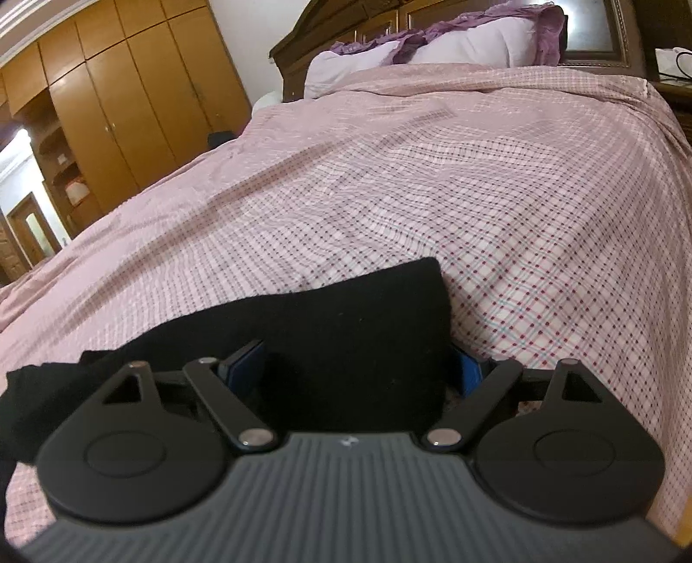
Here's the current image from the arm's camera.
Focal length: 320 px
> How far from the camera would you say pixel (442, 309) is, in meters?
0.138 meters
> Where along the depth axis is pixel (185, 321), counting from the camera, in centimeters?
13.8 centimeters
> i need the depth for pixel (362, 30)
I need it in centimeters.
104.9 centimeters
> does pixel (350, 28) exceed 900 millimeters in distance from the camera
yes
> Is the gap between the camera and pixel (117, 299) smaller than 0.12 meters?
no
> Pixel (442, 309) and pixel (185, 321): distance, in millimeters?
121 millimeters
